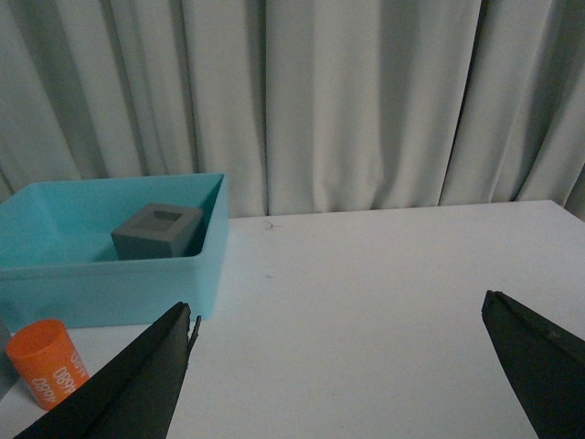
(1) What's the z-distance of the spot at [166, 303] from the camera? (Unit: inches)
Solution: ~17.4 in
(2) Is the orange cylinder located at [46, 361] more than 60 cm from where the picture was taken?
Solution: no
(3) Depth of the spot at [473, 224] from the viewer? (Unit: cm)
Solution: ~64.8 cm
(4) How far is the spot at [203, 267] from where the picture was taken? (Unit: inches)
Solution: ~16.5 in
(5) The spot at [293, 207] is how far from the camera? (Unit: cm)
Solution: ~68.4 cm
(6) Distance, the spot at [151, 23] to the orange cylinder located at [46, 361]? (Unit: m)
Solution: ~0.426 m
